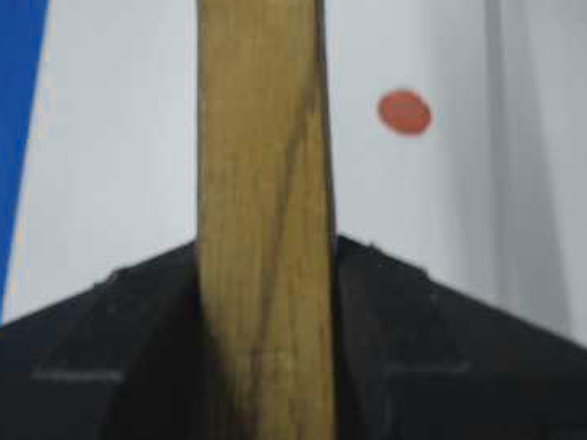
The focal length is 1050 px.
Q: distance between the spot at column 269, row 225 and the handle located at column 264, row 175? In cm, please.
0.6cm
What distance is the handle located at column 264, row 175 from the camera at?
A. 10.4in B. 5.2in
B
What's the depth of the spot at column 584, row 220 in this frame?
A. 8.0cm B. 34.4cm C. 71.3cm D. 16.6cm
B
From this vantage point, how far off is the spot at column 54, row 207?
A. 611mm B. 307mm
B
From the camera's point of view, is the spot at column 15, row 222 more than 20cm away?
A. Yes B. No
A
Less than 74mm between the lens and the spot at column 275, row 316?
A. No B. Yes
A
